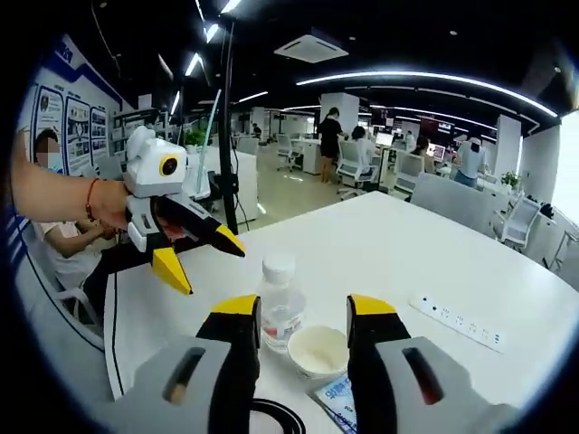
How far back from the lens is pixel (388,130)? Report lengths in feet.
9.8 ft
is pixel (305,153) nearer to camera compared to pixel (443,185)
No
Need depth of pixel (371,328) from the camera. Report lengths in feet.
0.2 ft
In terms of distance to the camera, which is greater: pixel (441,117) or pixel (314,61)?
Pixel (441,117)
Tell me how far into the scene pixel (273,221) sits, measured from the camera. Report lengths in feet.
7.4 ft
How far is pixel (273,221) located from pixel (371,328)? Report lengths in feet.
7.3 ft
